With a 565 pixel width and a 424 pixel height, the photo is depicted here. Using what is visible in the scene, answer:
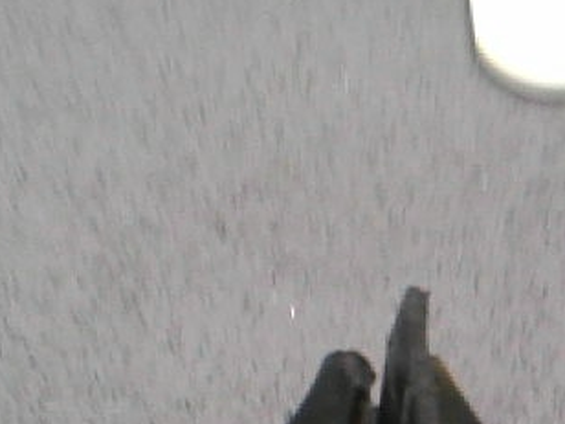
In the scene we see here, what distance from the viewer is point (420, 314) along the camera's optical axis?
0.133m

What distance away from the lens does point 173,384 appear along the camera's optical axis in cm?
30.1

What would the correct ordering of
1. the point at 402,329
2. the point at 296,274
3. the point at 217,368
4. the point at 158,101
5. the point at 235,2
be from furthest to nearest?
the point at 235,2
the point at 158,101
the point at 296,274
the point at 217,368
the point at 402,329

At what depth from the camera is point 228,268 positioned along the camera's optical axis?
0.330m

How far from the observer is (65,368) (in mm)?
307

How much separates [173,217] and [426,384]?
0.813ft

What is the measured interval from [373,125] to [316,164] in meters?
0.032

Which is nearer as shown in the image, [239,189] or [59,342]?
[59,342]

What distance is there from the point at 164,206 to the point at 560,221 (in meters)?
0.152

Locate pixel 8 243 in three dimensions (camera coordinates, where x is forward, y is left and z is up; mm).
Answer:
(343, 99, -11)

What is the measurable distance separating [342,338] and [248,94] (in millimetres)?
131

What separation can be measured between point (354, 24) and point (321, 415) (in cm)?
33.9

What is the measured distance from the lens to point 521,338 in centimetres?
30.3

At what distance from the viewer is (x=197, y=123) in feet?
1.251

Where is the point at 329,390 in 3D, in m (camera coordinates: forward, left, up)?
(0.109, -0.006, -0.022)

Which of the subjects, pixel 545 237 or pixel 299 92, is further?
pixel 299 92

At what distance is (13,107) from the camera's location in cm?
39.2

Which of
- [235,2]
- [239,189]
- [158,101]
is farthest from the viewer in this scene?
[235,2]

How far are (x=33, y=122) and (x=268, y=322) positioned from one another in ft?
0.463

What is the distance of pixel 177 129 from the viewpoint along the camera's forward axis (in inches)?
14.93

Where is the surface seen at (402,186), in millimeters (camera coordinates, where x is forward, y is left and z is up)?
(351, -47, 10)

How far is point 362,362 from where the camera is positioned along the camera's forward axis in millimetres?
118

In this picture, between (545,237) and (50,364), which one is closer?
(50,364)
